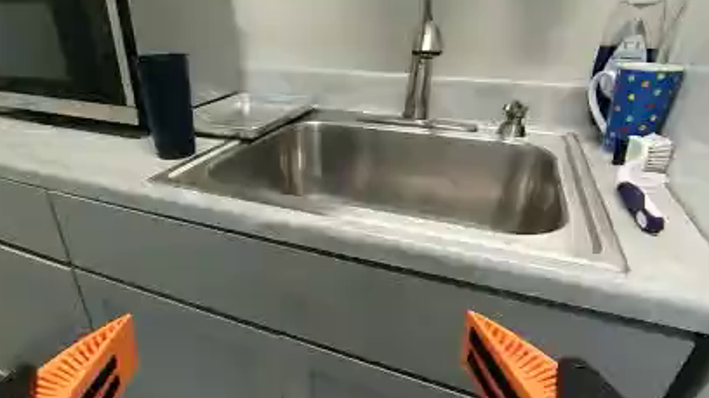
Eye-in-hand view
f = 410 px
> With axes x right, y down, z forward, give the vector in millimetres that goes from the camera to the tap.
(197, -300, 615)
